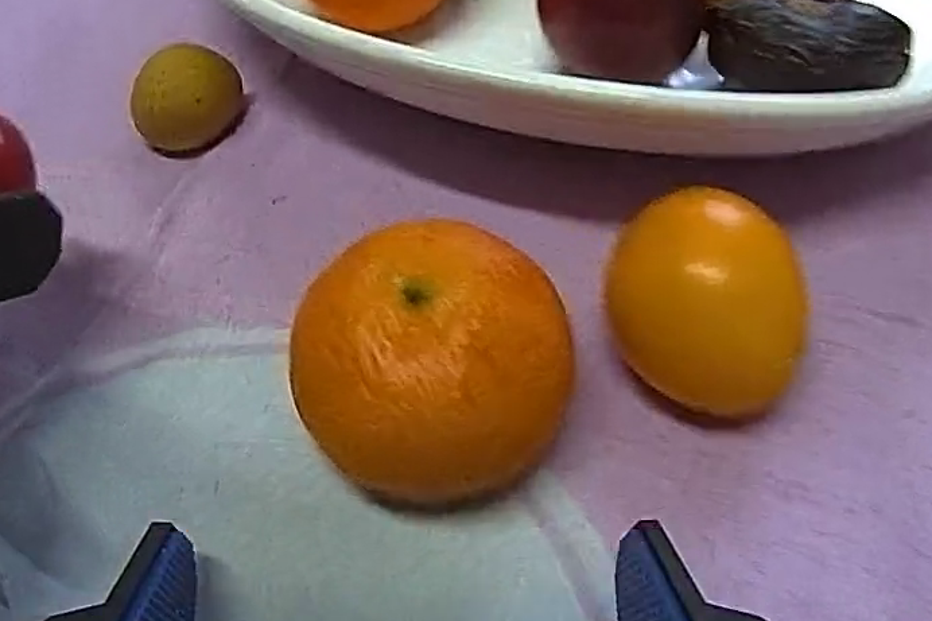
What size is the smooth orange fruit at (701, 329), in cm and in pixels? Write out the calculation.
Real size ≈ 3.8 cm
Opposite edges: (690, 414), (722, 188)
Size in the image = √((722 - 690)² + (414 - 188)²) = 228 px
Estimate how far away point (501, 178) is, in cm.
17.7
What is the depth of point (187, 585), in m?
0.12
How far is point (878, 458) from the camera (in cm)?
13.1
